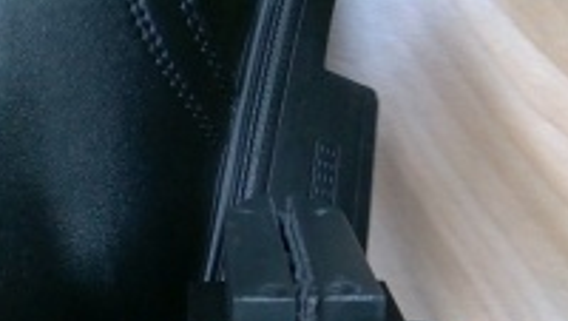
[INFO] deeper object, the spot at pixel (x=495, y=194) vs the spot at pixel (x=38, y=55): spot at pixel (x=495, y=194)
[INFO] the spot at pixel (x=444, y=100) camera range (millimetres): 205
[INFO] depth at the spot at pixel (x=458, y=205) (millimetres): 196
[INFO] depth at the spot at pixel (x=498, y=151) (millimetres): 201
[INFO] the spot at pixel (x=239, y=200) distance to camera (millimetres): 109
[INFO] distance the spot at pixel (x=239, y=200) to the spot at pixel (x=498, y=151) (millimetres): 119
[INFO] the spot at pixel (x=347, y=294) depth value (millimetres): 79
